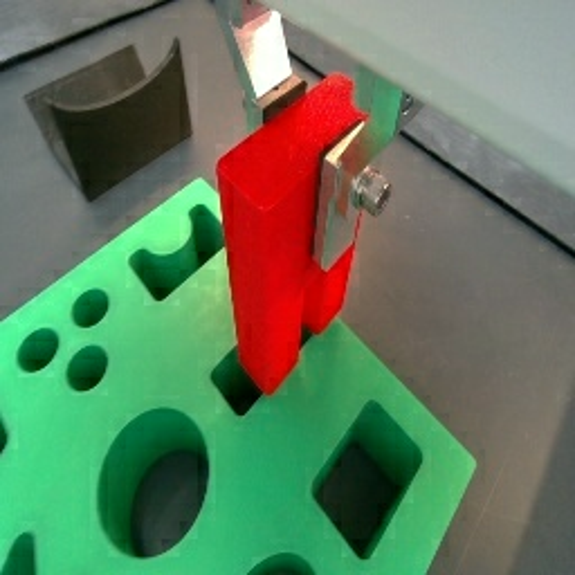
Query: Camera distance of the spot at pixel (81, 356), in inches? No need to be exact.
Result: approx. 8 in
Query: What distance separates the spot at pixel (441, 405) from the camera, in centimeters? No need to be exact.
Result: approx. 24 cm
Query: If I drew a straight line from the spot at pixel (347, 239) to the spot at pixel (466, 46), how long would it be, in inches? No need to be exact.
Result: approx. 3 in
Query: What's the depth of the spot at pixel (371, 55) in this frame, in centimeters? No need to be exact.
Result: approx. 7 cm
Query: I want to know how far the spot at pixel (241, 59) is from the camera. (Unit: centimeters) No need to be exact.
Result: approx. 12 cm
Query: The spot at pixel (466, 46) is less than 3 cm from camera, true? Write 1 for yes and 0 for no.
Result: 0
